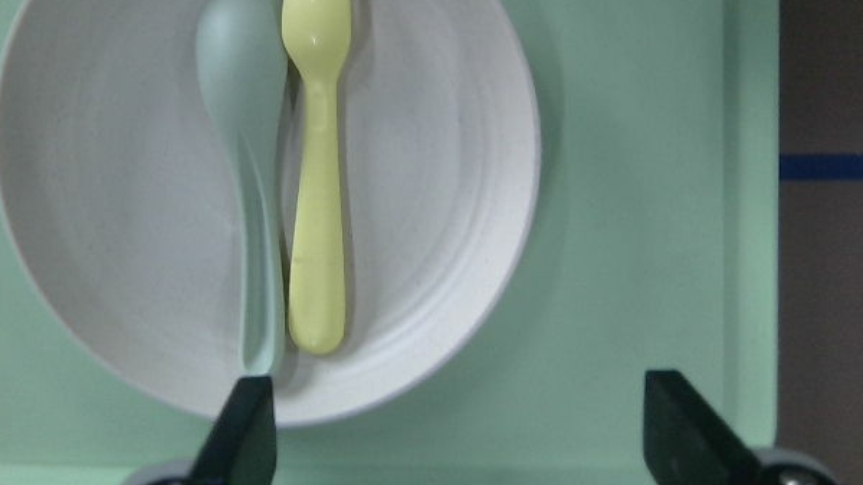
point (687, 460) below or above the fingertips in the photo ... below
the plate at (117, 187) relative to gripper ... 13 centimeters to the left, then 3 centimeters up, then 11 centimeters forward
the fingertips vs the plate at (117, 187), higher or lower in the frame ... lower
